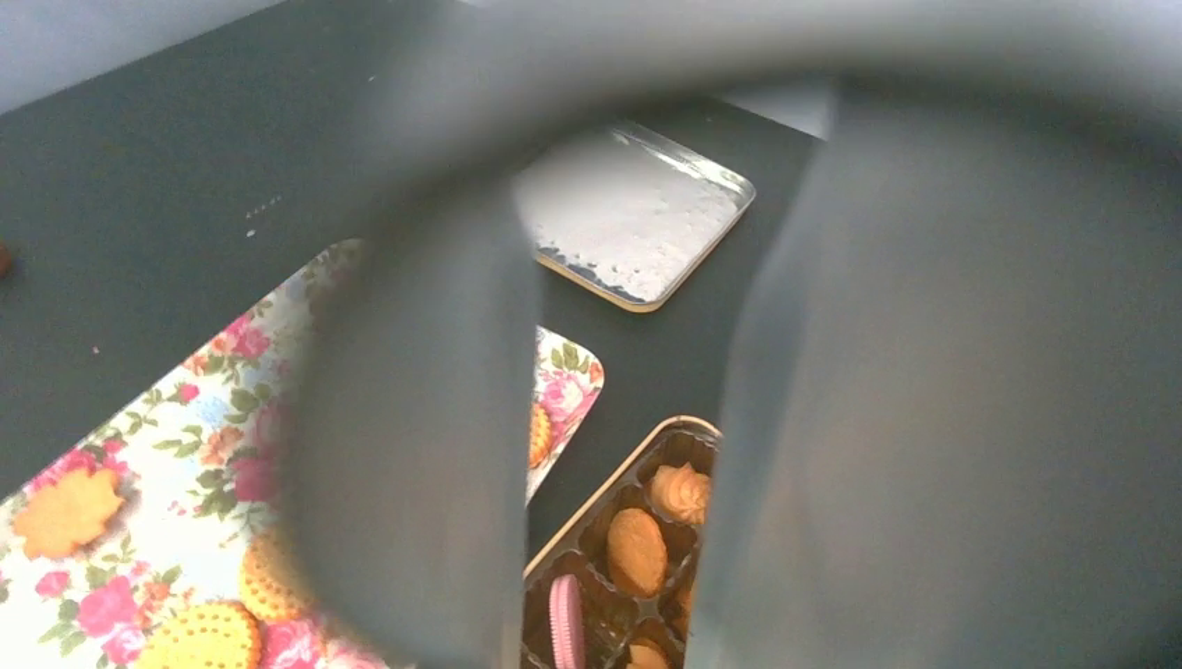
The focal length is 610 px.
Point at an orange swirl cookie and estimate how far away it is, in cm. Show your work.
Position in the image: (679, 488)
Edges: (673, 517), (686, 465)
Apparent size = √((686 − 673)² + (517 − 465)²) = 54 px
True size ≈ 2.7 cm
Distance from the camera = focal length × true size / apparent size = 610 × 2.7 / 54 = 30.5 cm
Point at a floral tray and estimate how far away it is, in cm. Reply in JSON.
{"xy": [186, 445], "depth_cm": 32.5}
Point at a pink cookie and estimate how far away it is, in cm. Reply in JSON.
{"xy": [563, 591], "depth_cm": 25.3}
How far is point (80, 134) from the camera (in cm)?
49.1
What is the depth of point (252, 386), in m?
0.35
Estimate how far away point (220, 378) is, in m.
0.35
